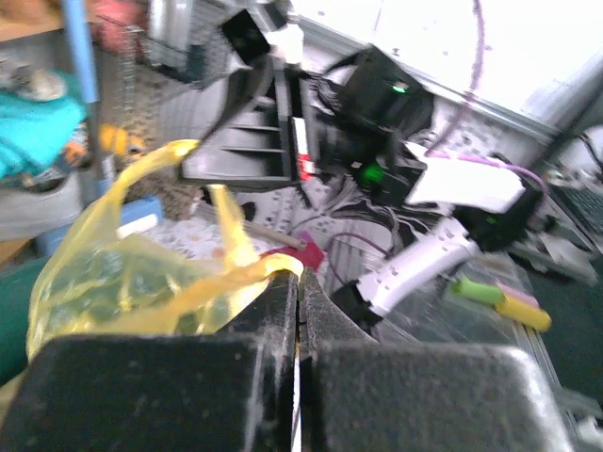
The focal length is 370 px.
Which is at a greater distance from the camera, the spot at column 544, row 98 or the spot at column 431, row 404? Answer: The spot at column 544, row 98.
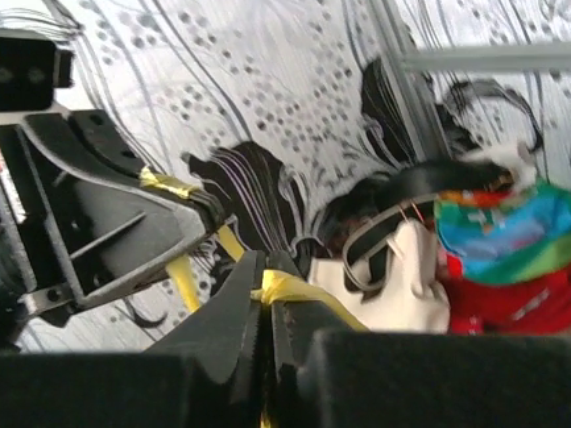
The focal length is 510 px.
Which is at a greater distance from the camera, the spot at column 244, row 62 or the spot at column 383, row 111? Answer: The spot at column 383, row 111.
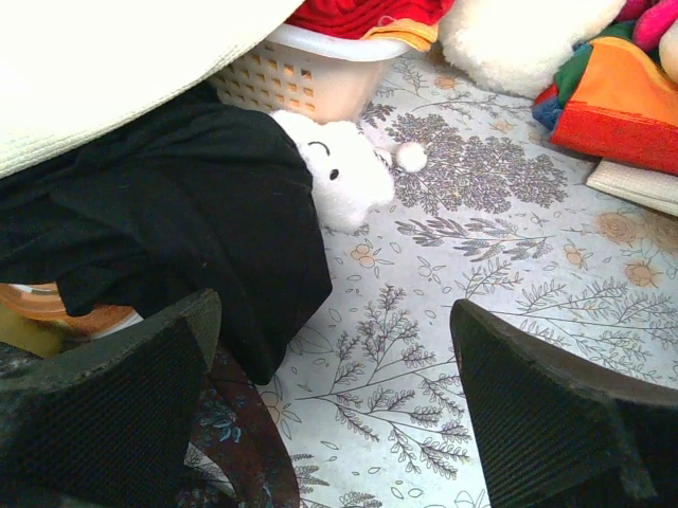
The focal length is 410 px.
Which is at a greater distance from the camera, the spot at column 11, row 221 or the spot at column 521, row 197? Answer: The spot at column 521, row 197.
